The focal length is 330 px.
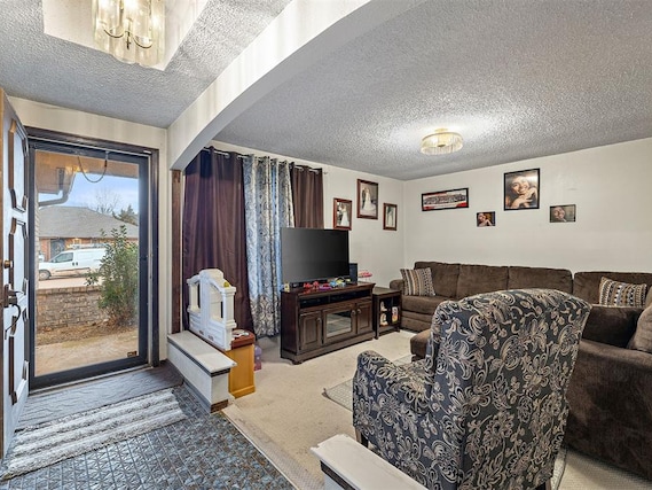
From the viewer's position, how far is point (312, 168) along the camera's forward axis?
462cm

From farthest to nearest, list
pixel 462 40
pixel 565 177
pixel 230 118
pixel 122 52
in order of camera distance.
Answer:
pixel 565 177 > pixel 230 118 > pixel 462 40 > pixel 122 52

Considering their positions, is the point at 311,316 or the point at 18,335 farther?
the point at 311,316

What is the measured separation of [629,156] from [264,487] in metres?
4.87

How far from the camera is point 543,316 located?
1187mm

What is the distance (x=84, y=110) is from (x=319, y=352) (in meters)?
3.19

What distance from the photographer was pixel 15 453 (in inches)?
74.6

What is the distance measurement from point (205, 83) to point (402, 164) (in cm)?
323

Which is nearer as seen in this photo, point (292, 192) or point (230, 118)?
point (230, 118)

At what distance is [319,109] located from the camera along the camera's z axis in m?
2.87

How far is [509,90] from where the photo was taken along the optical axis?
250cm

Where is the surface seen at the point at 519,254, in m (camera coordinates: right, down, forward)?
(2.76, 0.13, 4.67)

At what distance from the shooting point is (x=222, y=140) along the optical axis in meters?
3.73

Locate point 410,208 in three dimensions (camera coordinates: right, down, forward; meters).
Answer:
(1.55, -0.67, 5.97)

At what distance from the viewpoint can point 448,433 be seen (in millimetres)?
1172

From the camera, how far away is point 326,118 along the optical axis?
3084 millimetres

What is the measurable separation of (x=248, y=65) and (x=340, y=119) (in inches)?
54.2

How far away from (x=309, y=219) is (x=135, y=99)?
2.45m

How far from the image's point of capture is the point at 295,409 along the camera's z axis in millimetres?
2496

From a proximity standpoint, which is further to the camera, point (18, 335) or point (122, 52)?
point (18, 335)

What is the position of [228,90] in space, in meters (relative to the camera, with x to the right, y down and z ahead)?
(-0.63, -1.00, 2.11)

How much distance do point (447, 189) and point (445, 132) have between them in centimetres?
230

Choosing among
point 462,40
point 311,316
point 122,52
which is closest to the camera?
point 122,52
